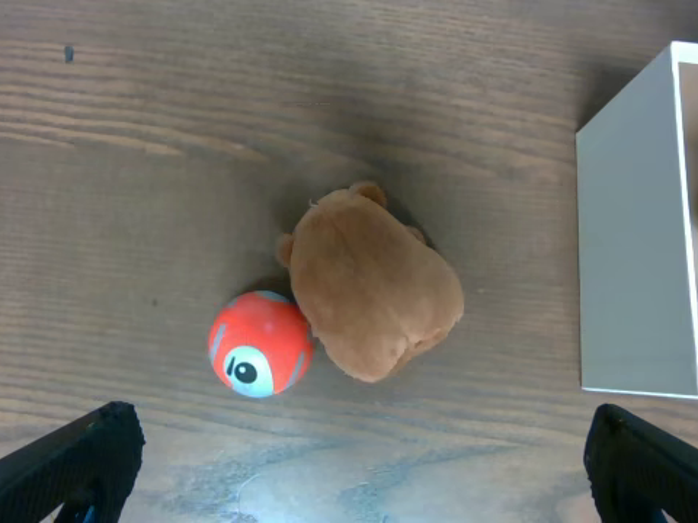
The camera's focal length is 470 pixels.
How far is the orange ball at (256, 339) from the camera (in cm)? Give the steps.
Real span ≈ 5.5 cm
Edges: (230, 304), (290, 384)
Span in the image = √((290 - 230)² + (384 - 304)²) = 100 px
Distance from the camera = focal length × real span / span in the image = 470 × 5.5 / 100 = 25.9 cm
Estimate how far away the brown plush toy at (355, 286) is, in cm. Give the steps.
Real span ≈ 7.3 cm
Edges: (307, 318), (423, 241)
Span in the image = √((423 - 307)² + (318 - 241)²) = 139 px
Distance from the camera = focal length × real span / span in the image = 470 × 7.3 / 139 = 24.7 cm
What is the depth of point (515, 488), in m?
0.292
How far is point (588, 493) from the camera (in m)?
0.294
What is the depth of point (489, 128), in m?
0.347
